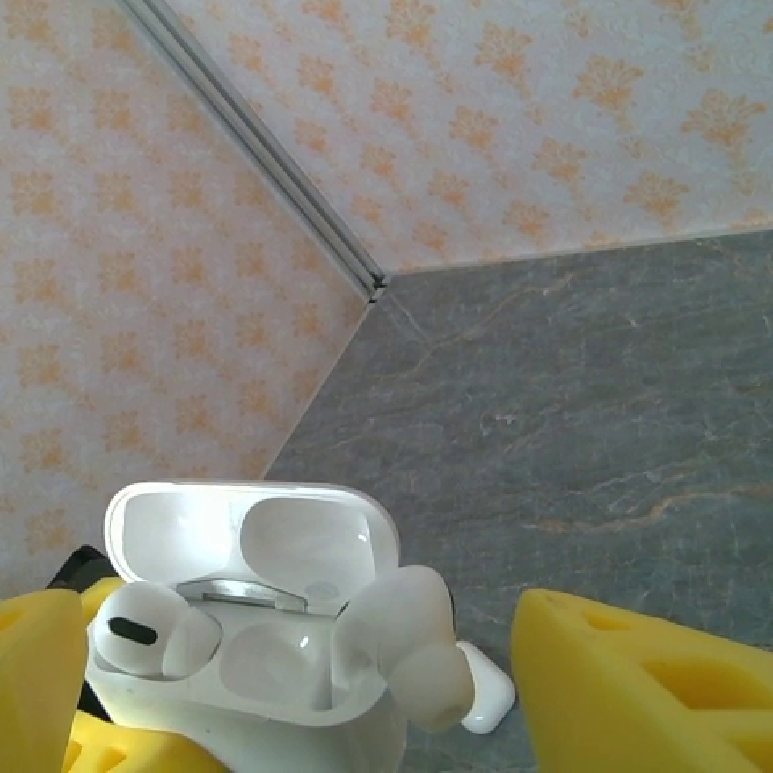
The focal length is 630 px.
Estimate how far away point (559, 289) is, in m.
0.65
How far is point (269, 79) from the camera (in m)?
0.76
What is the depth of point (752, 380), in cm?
45.5
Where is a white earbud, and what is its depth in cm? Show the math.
Location: (148, 632)
Edge pixels: (105, 603), (201, 667)
Size in pixels = sqrt((201 - 105)^2 + (667 - 603)^2) = 115 px
Physical size: about 2.1 cm
Distance = focal length * physical size / size in pixels = 630 * 2.1 / 115 = 11.5 cm
